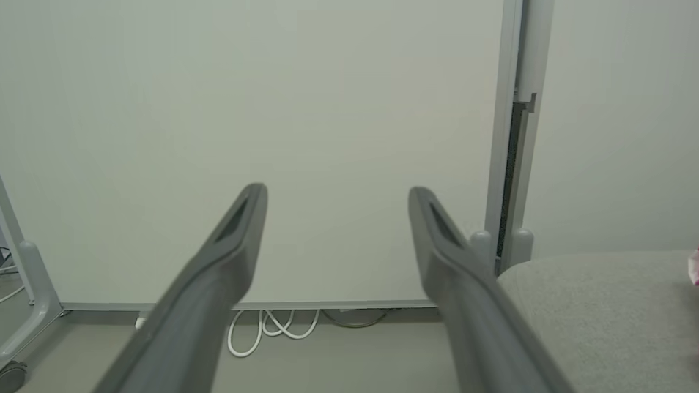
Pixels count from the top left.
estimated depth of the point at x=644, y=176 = 654 mm
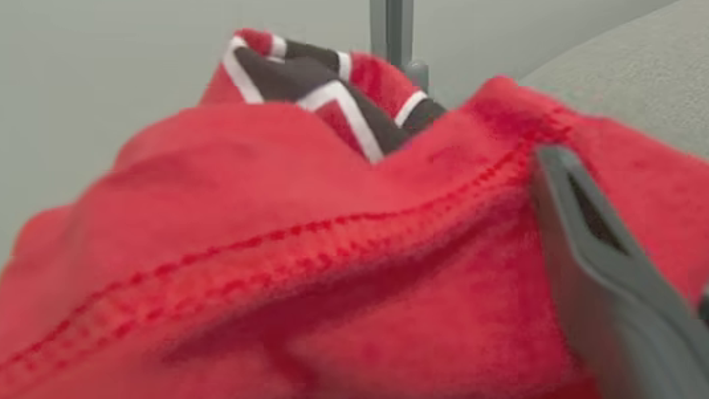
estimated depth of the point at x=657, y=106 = 474 mm
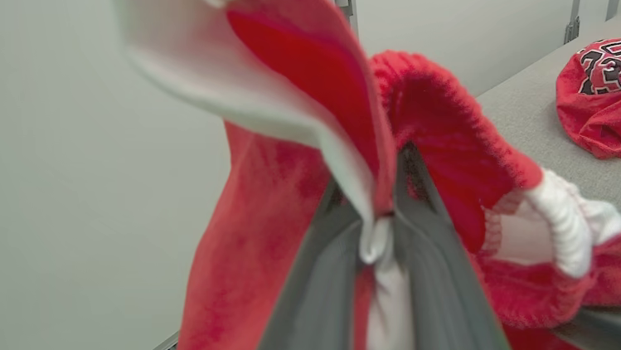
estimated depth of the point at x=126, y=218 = 599 mm
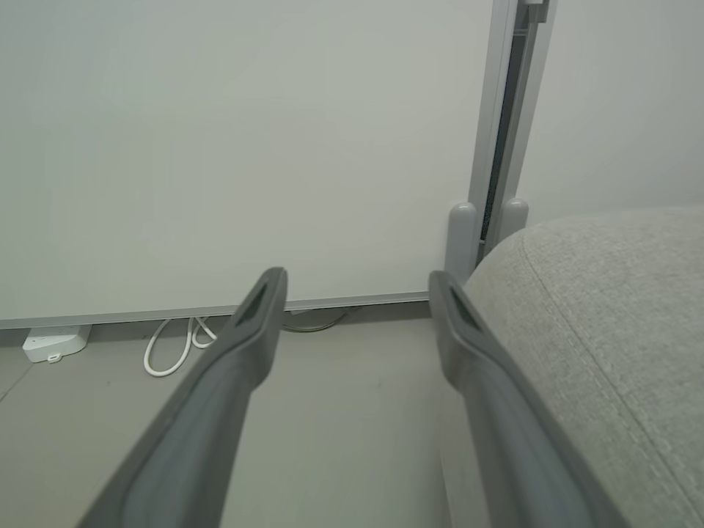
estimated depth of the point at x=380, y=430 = 496 mm
